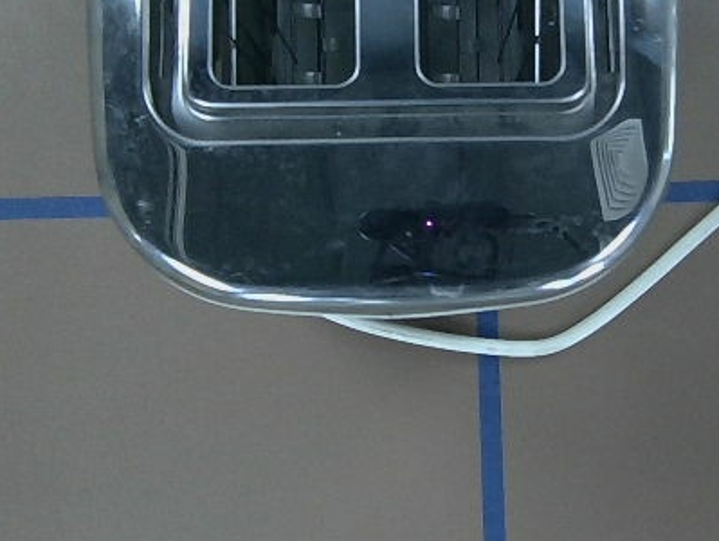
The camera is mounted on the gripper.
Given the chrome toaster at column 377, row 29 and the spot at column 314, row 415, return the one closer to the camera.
chrome toaster at column 377, row 29
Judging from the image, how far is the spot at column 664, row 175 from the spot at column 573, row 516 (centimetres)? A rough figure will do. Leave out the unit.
22
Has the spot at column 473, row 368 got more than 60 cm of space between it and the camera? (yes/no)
no
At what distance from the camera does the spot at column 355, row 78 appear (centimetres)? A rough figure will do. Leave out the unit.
21
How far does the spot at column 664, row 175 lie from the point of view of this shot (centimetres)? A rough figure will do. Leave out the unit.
21
